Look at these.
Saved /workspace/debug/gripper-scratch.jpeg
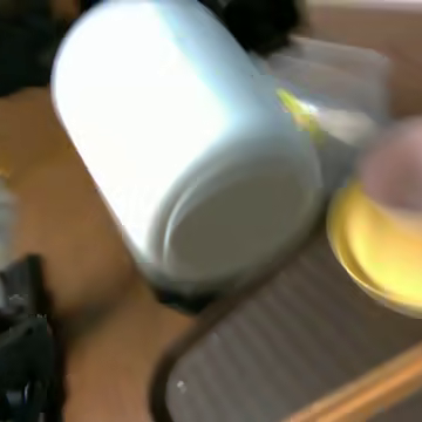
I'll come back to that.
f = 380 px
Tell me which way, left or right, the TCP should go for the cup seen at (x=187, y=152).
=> Left.
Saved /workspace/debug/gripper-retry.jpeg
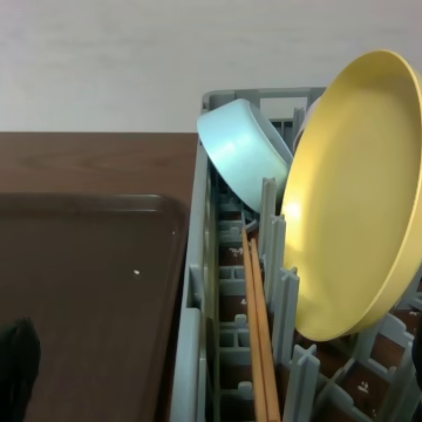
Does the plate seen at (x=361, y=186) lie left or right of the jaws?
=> Right.
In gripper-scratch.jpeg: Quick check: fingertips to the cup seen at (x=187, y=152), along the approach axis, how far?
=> About 28 millimeters.
